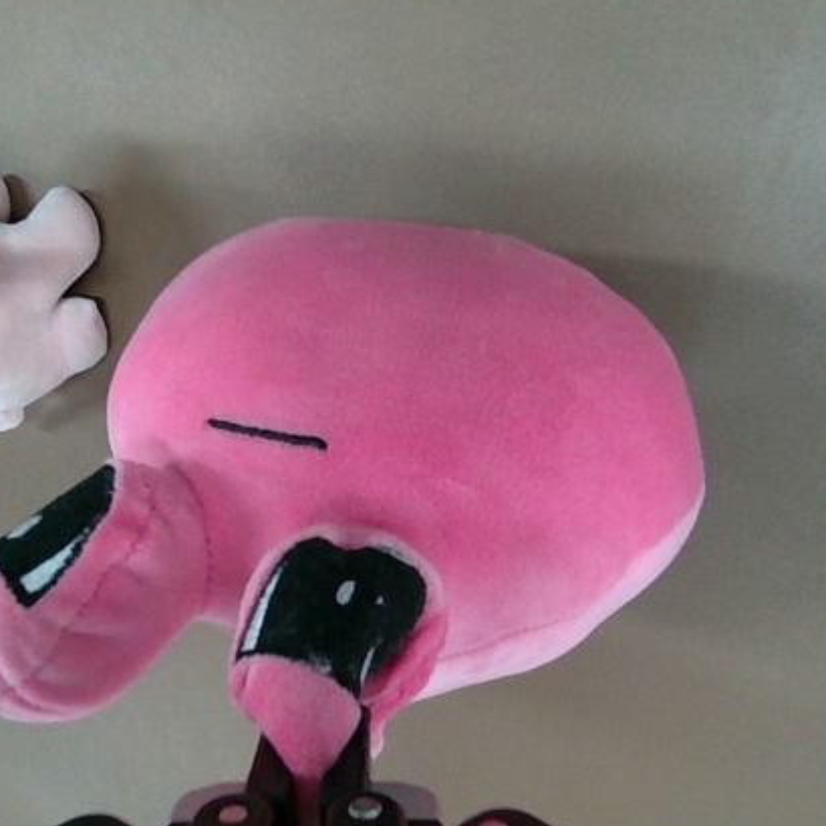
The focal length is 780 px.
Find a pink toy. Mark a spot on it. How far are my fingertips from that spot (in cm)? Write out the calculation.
Where the fingertips would meet: at (318, 748), depth ≈ 16.4 cm
Pink toy: at (407, 450), depth ≈ 15.8 cm
Forward = object depth − fingertip depth = 15.8 − 16.4 = -0.6 cm
Right of the fingertips ≈ 1.9 cm
Down from the fingertips ≈ -6.3 cm
Distance = √(forward² + right² + down²) = √((-0.6)² + 1.9² + (-6.3)²) = 6.6 cm
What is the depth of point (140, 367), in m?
0.174
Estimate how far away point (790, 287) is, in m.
0.293
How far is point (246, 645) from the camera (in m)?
0.137
